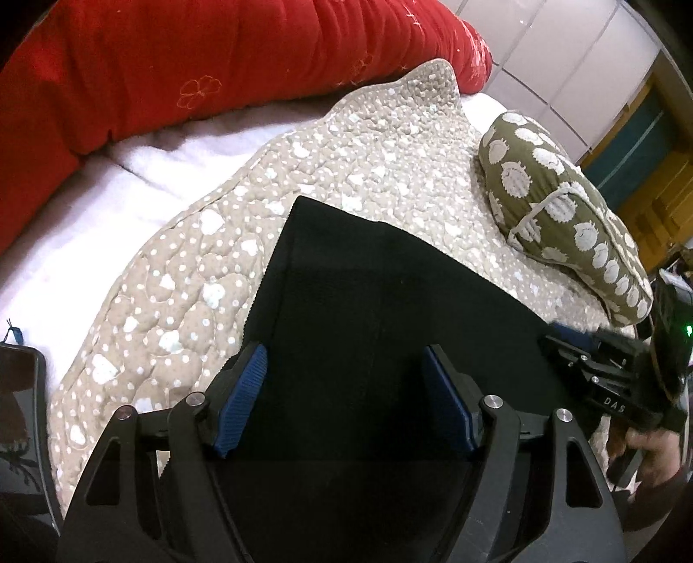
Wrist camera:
**Question:** How far back from the lens is the spot at (572, 266)? No need to be exact.
**Answer:** 23 centimetres

**Question:** What is the true 3D distance from the spot at (572, 266) to the spot at (386, 195)? No need to be exact.
**Answer:** 24 centimetres

**Question:** What's the z-distance of the spot at (248, 351) from the camera? No need to be exact.
**Answer:** 10 centimetres

**Question:** Find the depth of the spot at (306, 400). No need to be exact.
**Answer:** 11 centimetres

**Question:** How far off is the spot at (386, 195) from whoever took this picture? No need to be exact.
**Answer:** 20 centimetres

**Question:** How far from the camera would you say the spot at (152, 132) is? No need to be exact.
**Answer:** 14 centimetres

